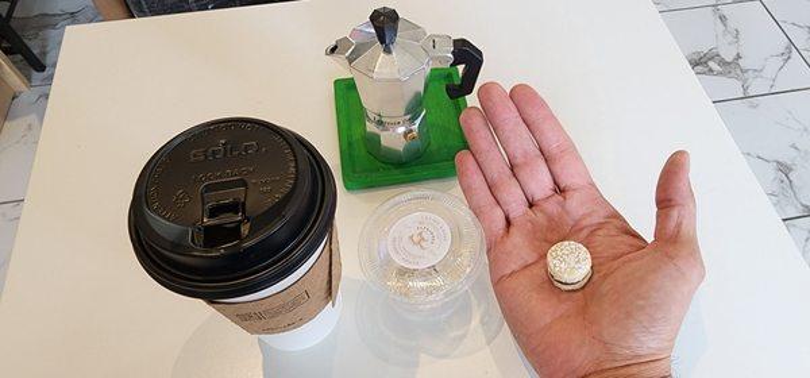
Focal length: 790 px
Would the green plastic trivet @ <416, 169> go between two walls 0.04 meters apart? No
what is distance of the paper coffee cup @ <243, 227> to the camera Approx. 0.388 meters
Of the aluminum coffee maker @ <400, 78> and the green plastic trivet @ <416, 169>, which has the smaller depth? The aluminum coffee maker
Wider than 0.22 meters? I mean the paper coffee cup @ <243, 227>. No
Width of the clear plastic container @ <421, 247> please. Approx. 0.075 meters
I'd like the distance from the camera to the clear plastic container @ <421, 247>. Approx. 0.504 meters
